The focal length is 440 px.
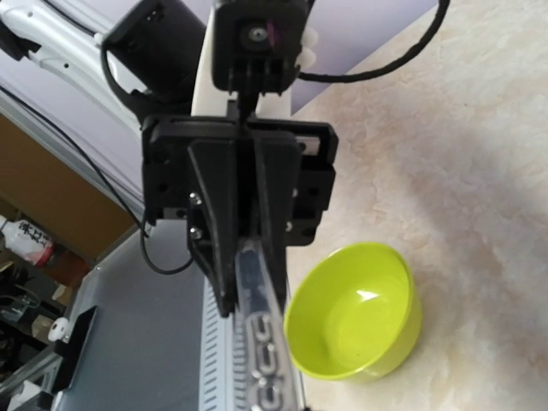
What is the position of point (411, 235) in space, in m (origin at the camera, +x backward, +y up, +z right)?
(-0.379, -0.027, 0.126)

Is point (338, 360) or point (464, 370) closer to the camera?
point (464, 370)

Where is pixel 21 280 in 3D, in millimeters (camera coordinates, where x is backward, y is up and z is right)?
(-3106, -581, -1932)

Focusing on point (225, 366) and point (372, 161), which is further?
point (372, 161)

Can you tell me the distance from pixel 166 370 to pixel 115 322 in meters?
0.223

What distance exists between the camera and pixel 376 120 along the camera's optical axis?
52.9 cm

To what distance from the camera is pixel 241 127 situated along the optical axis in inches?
8.38

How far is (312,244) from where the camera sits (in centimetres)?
46.7

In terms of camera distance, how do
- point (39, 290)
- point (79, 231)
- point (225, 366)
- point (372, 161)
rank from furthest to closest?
point (39, 290), point (79, 231), point (372, 161), point (225, 366)

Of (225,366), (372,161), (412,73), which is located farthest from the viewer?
(412,73)

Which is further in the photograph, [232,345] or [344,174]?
[344,174]

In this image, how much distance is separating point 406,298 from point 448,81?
11.10 inches

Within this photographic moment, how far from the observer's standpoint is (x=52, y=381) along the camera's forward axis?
0.700 meters

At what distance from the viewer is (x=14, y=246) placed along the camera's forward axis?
0.848 meters

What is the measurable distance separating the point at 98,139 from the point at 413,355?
2.129ft

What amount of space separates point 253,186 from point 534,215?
238 millimetres

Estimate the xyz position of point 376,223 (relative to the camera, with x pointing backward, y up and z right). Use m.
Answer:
(-0.420, -0.017, 0.104)

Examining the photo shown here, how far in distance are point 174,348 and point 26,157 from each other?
1.218 metres

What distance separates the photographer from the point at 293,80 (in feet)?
0.615

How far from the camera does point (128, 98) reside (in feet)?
1.060

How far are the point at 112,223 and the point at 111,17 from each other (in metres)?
1.100

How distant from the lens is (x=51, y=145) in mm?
732

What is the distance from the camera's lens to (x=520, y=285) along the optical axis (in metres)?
0.279
